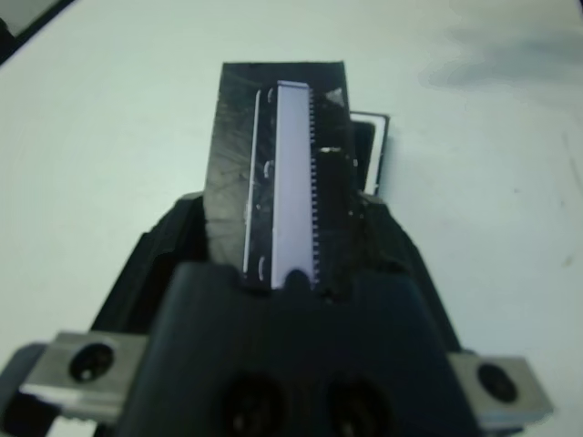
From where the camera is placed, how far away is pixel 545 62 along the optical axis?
276mm

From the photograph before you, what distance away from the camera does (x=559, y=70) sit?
26.9 cm

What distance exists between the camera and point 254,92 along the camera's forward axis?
0.116 metres

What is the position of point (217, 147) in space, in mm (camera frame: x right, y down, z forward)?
(-23, -28, 106)

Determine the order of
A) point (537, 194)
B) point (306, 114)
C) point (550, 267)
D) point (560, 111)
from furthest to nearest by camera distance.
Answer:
point (560, 111)
point (537, 194)
point (550, 267)
point (306, 114)

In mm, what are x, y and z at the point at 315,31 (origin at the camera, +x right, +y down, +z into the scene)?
(53, -249, 353)

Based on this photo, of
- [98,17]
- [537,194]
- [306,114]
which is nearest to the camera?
[306,114]

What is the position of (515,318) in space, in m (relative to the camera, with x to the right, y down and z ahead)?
(0.158, 0.065, 0.174)

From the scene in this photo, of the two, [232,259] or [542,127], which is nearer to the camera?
[232,259]

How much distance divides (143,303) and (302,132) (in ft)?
0.266

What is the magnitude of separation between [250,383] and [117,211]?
263 millimetres

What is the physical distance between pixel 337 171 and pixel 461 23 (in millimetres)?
377

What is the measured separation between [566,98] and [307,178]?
1.079 ft

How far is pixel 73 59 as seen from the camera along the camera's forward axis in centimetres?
39.8

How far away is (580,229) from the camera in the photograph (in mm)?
193

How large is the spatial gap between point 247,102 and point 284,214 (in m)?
0.054

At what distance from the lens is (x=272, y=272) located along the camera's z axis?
0.279 ft

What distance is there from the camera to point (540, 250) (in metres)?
0.191

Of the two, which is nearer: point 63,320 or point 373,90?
point 63,320

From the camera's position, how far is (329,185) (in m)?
0.097

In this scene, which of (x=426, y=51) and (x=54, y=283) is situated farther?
(x=426, y=51)

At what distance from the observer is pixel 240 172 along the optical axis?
101 millimetres

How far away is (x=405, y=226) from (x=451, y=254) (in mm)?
37
